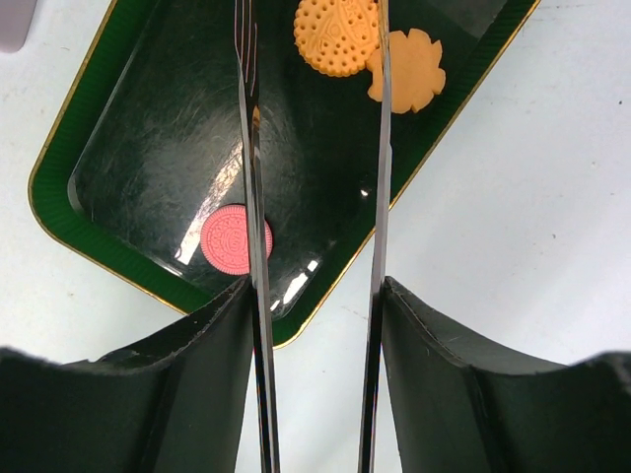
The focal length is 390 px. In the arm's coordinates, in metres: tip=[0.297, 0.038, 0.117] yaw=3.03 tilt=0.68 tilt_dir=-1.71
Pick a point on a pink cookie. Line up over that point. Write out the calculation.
Pink cookie: at (224, 231)
Where the gripper would land: (316, 233)
Error right in the image ≈ -0.057 m
Error up in the image ≈ 0.004 m
Image right, in the arm's axes = (cos(yaw), sin(yaw)) = (cos(3.03), sin(3.03)) = (-0.994, 0.111)
Image up, in the arm's axes = (-sin(yaw), cos(yaw)) = (-0.111, -0.994)
Move = error right · image right + error up · image up = -0.057 · (-0.994, 0.111) + 0.004 · (-0.111, -0.994) = (0.056, -0.010) m
Goal = tip + move = (0.297, 0.038) + (0.056, -0.010) = (0.353, 0.028) m
Distance to move = √(0.056² + (-0.010)²) = 0.057 m
Lined up before moving (within 0.02 m)? 0.057 ≥ 0.02, so no
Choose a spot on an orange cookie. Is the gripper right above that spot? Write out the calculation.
Orange cookie: at (336, 33)
Where the gripper would land: (316, 233)
Error right in the image ≈ 0.012 m
Error up in the image ≈ 0.112 m
Image right, in the arm's axes = (cos(yaw), sin(yaw)) = (cos(3.03), sin(3.03)) = (-0.994, 0.111)
Image up, in the arm's axes = (-sin(yaw), cos(yaw)) = (-0.111, -0.994)
Move = error right · image right + error up · image up = 0.012 · (-0.994, 0.111) + 0.112 · (-0.111, -0.994) = (-0.024, -0.110) m
Goal = tip + move = (0.297, 0.038) + (-0.024, -0.110) = (0.273, -0.072) m
Distance to move = √((-0.024)² + (-0.110)²) = 0.113 m
Lined up (within 0.02 m)? 0.113 ≥ 0.02, so no
